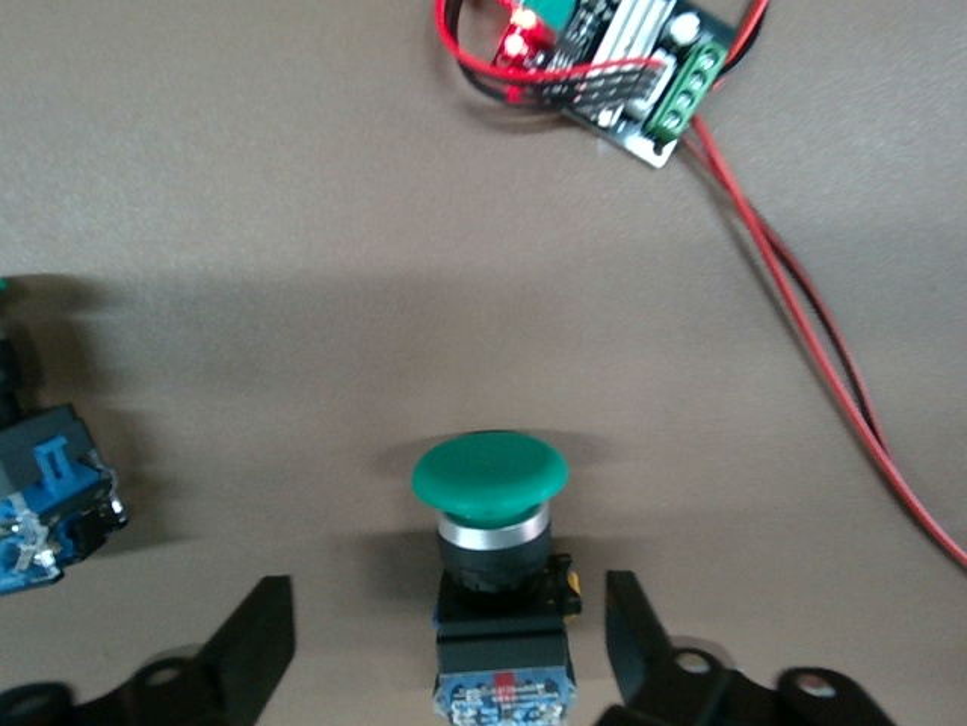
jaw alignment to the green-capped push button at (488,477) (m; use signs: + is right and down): (0.010, -0.039)
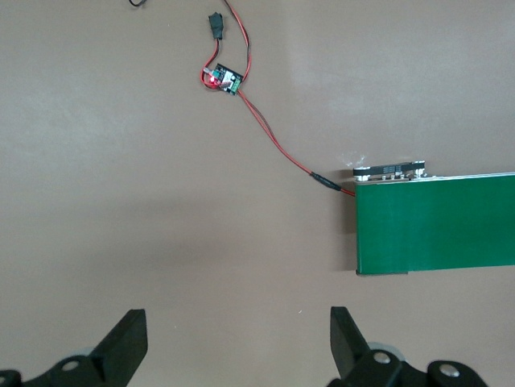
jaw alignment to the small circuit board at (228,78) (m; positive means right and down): (-0.044, -0.227)
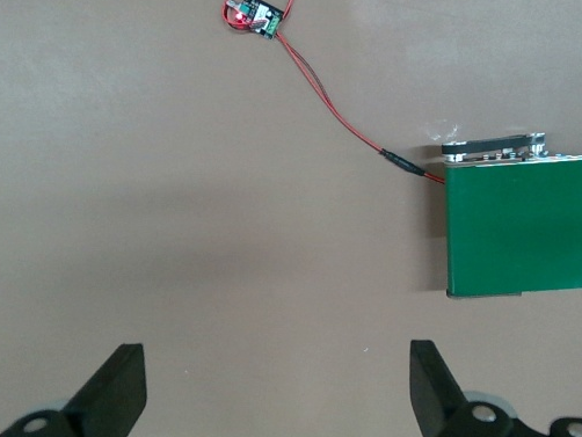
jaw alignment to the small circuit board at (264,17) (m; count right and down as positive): (-0.041, -0.221)
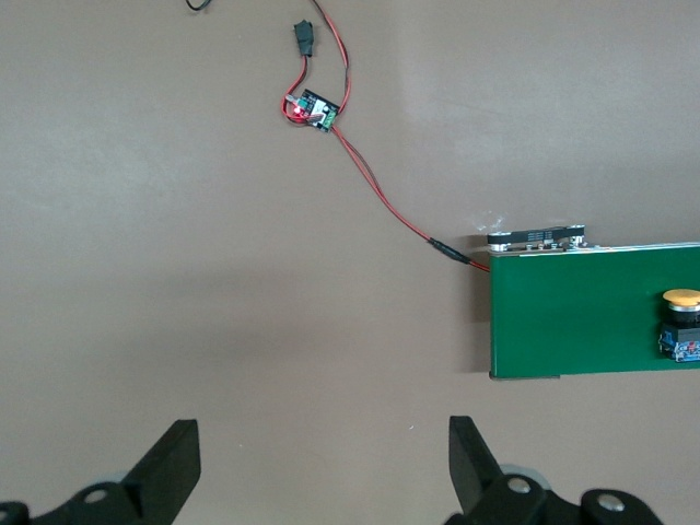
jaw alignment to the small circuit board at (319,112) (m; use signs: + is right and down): (-0.032, -0.221)
